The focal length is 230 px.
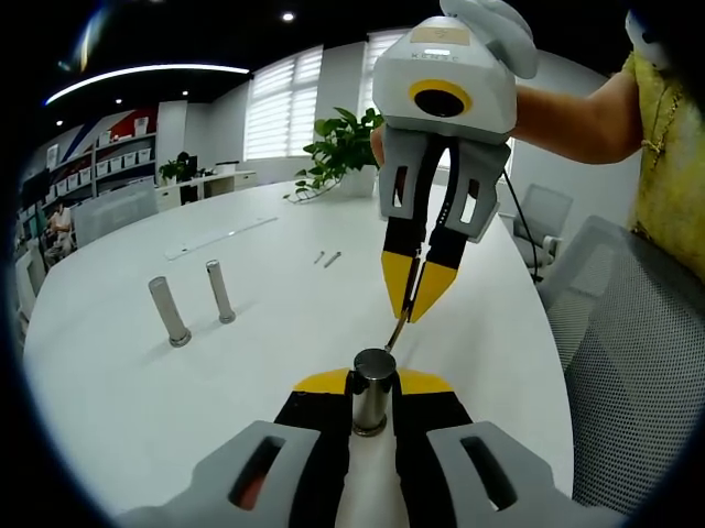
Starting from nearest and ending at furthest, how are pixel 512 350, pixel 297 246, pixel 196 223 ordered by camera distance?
1. pixel 512 350
2. pixel 297 246
3. pixel 196 223

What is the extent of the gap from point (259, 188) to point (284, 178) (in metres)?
2.404

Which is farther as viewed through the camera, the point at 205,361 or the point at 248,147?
the point at 248,147

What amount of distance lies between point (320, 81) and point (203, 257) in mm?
3162

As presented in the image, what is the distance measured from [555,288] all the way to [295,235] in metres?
0.470

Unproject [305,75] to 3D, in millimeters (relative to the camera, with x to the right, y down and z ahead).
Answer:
(-917, -2772, 2392)

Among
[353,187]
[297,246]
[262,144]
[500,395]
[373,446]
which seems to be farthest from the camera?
[262,144]

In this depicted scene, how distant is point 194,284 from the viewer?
24.8 centimetres

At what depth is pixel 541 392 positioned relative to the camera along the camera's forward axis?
5.51 inches

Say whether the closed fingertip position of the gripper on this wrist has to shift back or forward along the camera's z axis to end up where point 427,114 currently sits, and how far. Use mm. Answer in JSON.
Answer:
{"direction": "back", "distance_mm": 19}

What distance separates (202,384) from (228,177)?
10.922 feet

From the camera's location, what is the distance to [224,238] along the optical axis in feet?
1.326

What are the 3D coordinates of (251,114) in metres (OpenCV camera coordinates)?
(-2.076, -2.704, 3.056)

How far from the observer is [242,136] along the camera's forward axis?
324.5 cm

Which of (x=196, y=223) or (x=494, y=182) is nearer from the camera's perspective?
(x=494, y=182)

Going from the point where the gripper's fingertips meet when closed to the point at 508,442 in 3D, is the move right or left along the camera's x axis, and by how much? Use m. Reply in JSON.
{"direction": "right", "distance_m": 0.036}

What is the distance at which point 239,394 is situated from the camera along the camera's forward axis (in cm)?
13.2

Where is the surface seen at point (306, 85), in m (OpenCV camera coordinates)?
(-0.887, -2.590, 2.451)

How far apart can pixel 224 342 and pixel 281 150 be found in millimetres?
3624

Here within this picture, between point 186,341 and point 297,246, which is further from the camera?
point 297,246

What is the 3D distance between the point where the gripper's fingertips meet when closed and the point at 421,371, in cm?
7.2

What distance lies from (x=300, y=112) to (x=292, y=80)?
651 mm

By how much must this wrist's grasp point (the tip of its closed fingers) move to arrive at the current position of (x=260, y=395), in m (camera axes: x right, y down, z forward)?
(-0.082, 0.033, 0.020)

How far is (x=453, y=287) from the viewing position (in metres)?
0.297

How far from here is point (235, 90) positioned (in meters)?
2.963

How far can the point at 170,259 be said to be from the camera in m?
0.301

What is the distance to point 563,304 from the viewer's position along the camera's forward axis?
25.1 cm
